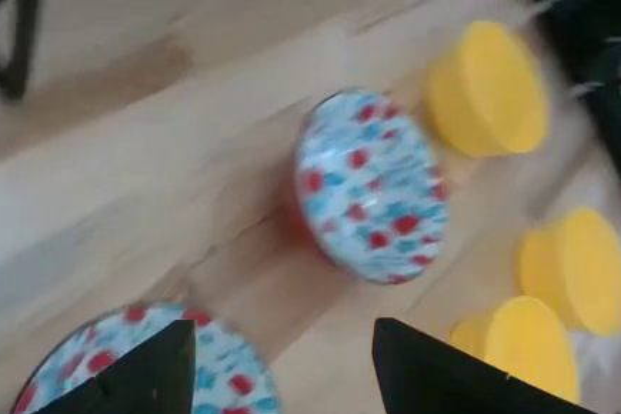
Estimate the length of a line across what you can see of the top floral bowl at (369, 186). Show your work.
True span ≈ 11.9 cm
Edges: (325, 101), (413, 277)
Apparent span = sqrt((413 - 325)^2 + (277 - 101)^2) = 197 px
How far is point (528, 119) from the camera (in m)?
0.41
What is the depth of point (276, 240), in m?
0.30
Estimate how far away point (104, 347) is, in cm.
19.1
